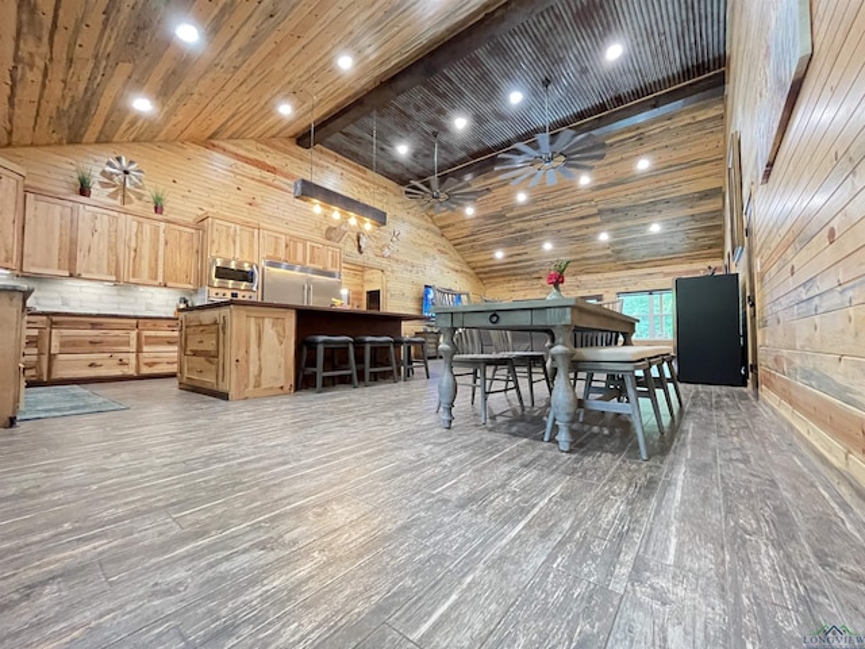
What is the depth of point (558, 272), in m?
2.299
